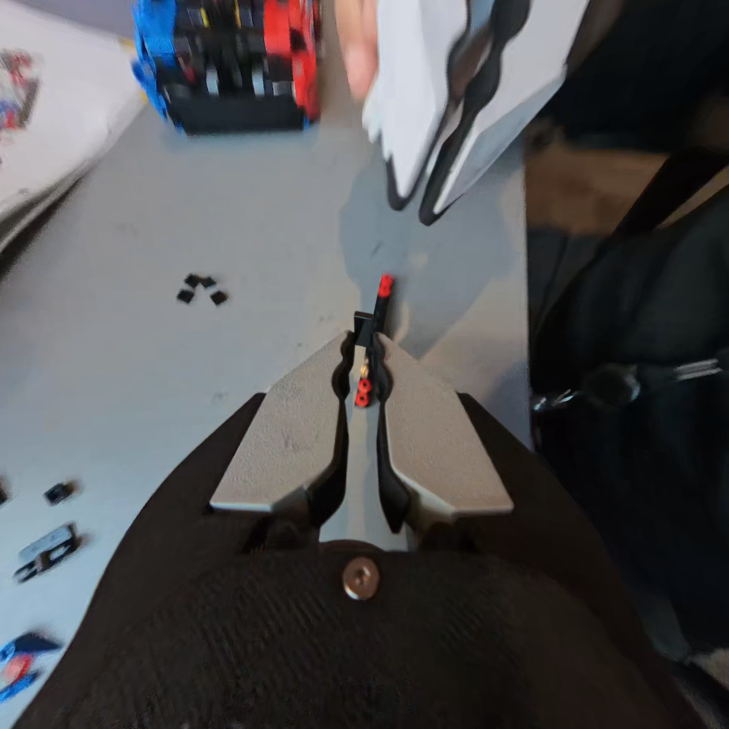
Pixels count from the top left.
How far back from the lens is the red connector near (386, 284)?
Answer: 19.4 cm
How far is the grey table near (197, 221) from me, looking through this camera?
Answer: 21.4 cm
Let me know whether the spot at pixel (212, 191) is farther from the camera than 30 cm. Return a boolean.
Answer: false
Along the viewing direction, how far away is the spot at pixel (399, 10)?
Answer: 8.3 cm
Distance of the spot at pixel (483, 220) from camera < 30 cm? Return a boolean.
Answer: true
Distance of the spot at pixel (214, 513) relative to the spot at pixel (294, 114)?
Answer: 27.2 cm
